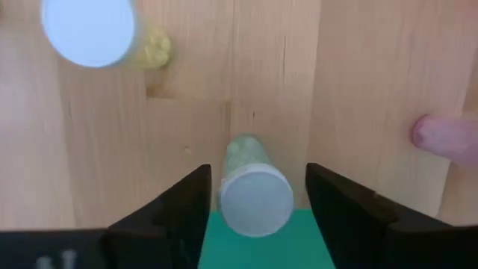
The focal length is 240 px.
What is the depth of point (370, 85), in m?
0.140
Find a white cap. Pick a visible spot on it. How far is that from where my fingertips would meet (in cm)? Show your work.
Where the fingertips would meet: at (261, 175), depth ≈ 10.9 cm
White cap: at (88, 25), depth ≈ 6.9 cm
Ahead = object depth - fingertip depth = 6.9 - 10.9 = -4.0 cm
Right of the fingertips ≈ -5.4 cm
Down from the fingertips ≈ -5.0 cm
Straight-line distance = √(ahead² + right² + down²) = √((-4.0)² + (-5.4)² + (-5.0)²) = 8.4 cm
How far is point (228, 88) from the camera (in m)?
0.137
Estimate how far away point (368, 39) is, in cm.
13.5
